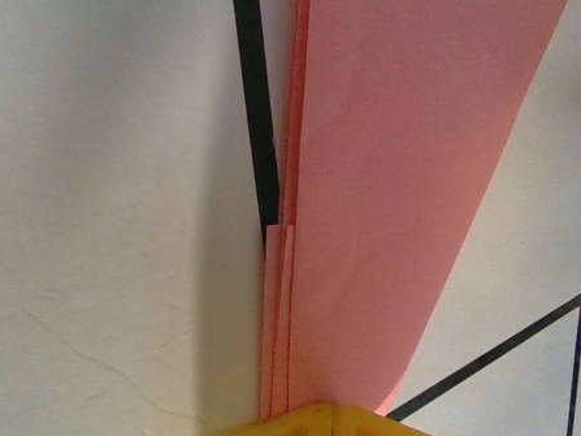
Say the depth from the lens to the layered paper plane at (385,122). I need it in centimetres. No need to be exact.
Estimated at 9 cm.
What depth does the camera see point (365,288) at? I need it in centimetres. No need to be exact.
Around 9 cm.
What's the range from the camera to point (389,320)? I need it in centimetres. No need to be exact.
About 10 cm.
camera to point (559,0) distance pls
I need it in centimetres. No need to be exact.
Around 11 cm.
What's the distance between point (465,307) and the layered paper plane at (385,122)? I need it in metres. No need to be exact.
Around 0.05 m.
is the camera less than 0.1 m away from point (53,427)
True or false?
True
